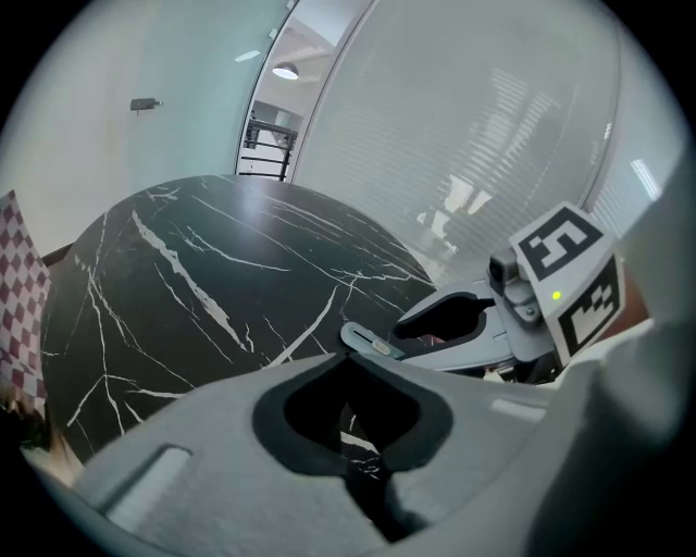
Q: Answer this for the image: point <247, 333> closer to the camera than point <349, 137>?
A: Yep
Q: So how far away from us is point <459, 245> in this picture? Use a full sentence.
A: Point <459, 245> appears at a camera distance of 50.0 centimetres.
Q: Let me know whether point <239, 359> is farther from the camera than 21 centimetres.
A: Nope
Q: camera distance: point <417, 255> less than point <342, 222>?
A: Nope
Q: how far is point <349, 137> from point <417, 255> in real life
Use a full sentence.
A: In the real scene, point <417, 255> and point <349, 137> are separated by 56.0 centimetres, point to point.
